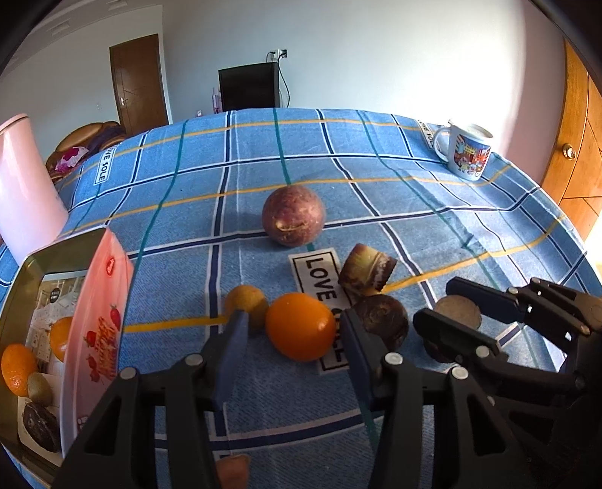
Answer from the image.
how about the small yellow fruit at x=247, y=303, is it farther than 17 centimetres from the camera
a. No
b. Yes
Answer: a
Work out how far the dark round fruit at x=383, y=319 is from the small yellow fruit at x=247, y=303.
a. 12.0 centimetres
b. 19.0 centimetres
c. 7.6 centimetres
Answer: c
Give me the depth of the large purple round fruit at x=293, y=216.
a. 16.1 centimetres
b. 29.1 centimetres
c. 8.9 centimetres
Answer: a
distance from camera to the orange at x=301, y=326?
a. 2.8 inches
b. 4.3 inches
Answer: b
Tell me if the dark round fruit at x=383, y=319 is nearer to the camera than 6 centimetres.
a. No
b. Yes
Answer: a
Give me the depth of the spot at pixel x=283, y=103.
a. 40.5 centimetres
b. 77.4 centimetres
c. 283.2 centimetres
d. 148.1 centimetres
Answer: d
